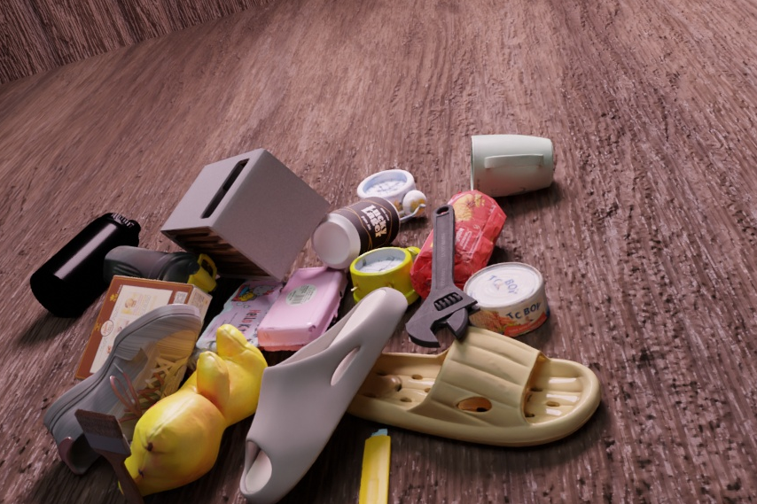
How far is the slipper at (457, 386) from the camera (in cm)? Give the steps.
Edges: (374, 364), (595, 409)
Actual size parallel to the image plane ≈ 21.6 cm
Apparent size = √((595 - 374)² + (409 - 364)²) = 226 px
Focal length ≈ 810 px
Distance = focal length × actual size / apparent size = 810 × 21.6 / 226 = 77.4 cm
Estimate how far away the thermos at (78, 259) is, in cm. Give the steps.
Edges: (43, 307), (132, 219)
Actual size parallel to the image plane ≈ 19.7 cm
Apparent size = √((132 - 43)² + (307 - 219)²) = 125 px
Distance = focal length × actual size / apparent size = 810 × 19.7 / 125 = 127.7 cm
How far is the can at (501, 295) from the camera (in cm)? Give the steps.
Edges: (463, 289), (545, 289)
Actual size parallel to the image plane ≈ 8.9 cm
Apparent size = 545 - 463 = 82 px
Distance = focal length × actual size / apparent size = 810 × 8.9 / 82 = 87.9 cm
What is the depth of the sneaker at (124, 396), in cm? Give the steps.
Edges: (198, 309), (59, 455)
Actual size parallel to the image plane ≈ 21.7 cm
Apparent size = √((198 - 59)² + (455 - 309)²) = 202 px
Distance = focal length × actual size / apparent size = 810 × 21.7 / 202 = 87.0 cm
